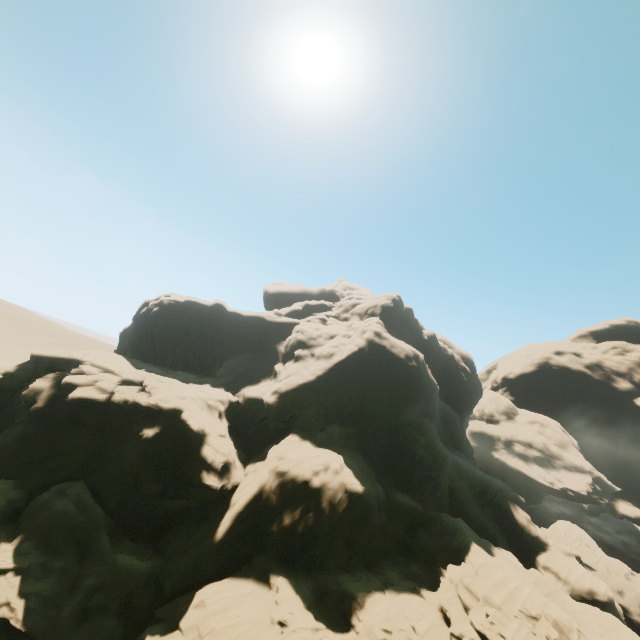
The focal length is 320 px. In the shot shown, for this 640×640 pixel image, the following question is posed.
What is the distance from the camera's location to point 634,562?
198 feet

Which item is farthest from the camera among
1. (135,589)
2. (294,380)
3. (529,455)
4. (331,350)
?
(529,455)

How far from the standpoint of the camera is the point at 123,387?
3067 centimetres

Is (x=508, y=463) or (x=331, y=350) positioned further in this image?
(x=508, y=463)

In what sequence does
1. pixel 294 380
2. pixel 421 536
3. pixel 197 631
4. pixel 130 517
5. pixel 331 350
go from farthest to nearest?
pixel 331 350 > pixel 294 380 > pixel 421 536 > pixel 130 517 > pixel 197 631

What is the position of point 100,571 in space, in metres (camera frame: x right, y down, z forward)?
(-14.77, 16.92, 21.53)

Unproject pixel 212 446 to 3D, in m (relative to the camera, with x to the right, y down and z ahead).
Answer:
(-9.22, 10.85, 27.44)

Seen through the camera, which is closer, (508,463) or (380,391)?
(380,391)

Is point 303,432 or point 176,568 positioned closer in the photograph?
point 176,568

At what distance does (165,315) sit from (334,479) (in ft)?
122

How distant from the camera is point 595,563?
49375 millimetres

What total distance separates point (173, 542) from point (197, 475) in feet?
24.8

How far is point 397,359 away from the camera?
42.7 metres

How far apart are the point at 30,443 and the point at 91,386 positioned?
6.09m

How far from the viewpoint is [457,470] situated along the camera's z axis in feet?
141

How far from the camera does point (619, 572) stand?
1907 inches

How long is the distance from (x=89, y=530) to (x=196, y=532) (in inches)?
295

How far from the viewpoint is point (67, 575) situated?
67.7 ft

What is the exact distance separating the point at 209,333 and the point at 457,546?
136ft

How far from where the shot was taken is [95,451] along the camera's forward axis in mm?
28891

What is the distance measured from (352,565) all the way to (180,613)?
510 inches

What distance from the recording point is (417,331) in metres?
62.2

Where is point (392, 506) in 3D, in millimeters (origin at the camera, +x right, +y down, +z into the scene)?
(7066, 18176, 31188)
